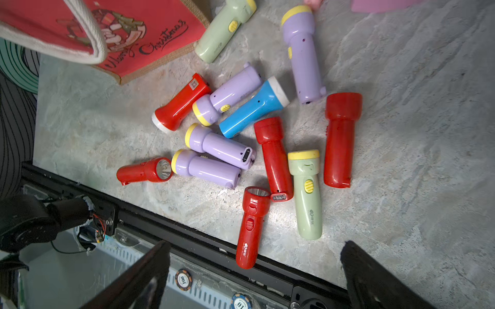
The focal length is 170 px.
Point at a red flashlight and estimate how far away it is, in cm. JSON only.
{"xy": [344, 104], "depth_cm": 22.9}
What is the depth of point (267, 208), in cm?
27.5
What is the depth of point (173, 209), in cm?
36.2
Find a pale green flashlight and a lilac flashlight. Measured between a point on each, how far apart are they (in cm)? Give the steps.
Pale green flashlight: pixel (303, 160), depth: about 24.4 cm
Lilac flashlight: pixel (203, 140), depth: about 29.7 cm
Gap in the image plane: about 15.7 cm
Depth gap = 29.7 - 24.4 = 5.3 cm
Distance = sqrt(gap in the image plane^2 + depth gap^2) = sqrt(15.7^2 + 5.3^2) = 16.6 cm
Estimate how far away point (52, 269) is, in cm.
48.2
